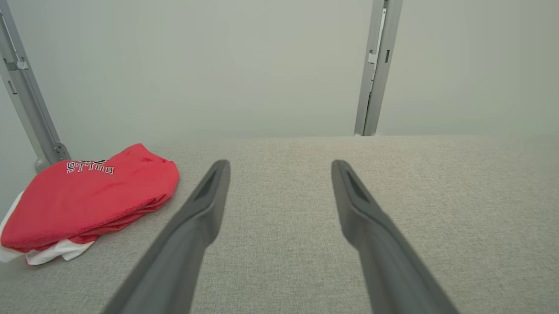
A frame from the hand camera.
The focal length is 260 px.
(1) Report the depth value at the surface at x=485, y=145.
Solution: 49.6 cm
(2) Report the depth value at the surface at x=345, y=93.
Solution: 78.3 cm
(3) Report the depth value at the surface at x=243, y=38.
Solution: 69.0 cm
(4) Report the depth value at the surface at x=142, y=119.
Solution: 78.3 cm
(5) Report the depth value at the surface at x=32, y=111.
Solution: 73.2 cm
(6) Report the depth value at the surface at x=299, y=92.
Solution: 77.3 cm
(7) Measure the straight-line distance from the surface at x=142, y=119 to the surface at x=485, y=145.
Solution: 88.6 cm
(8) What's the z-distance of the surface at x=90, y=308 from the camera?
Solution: 21.5 cm
